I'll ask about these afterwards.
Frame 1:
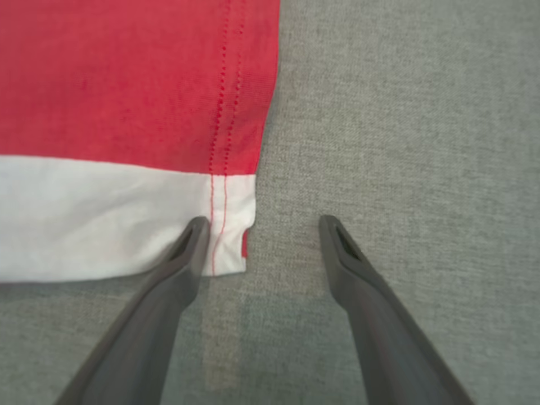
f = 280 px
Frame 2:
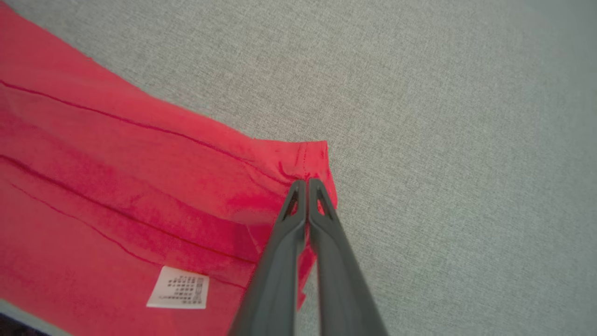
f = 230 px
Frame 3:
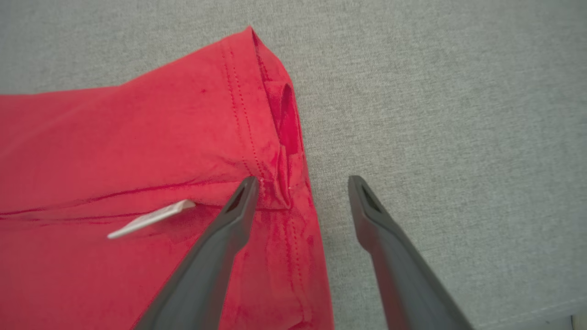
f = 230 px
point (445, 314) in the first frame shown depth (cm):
9.9
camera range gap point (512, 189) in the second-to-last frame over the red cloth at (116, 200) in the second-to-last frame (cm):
6.0
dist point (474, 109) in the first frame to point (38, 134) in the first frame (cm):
17.9
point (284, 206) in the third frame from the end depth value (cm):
10.6
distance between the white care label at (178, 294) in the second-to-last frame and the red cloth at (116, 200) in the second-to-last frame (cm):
6.8
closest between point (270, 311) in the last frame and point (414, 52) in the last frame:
point (270, 311) in the last frame
